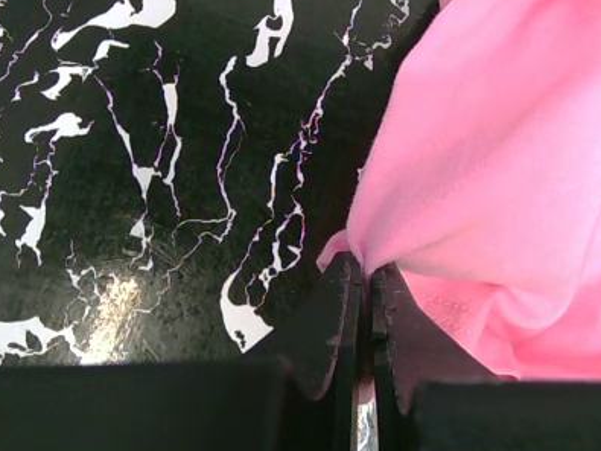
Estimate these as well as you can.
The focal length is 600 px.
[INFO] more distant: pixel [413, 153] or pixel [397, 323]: pixel [413, 153]
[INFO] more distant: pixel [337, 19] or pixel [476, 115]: pixel [337, 19]
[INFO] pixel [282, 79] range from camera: 241 millimetres
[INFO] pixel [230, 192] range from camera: 234 millimetres
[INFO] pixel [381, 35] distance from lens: 246 millimetres
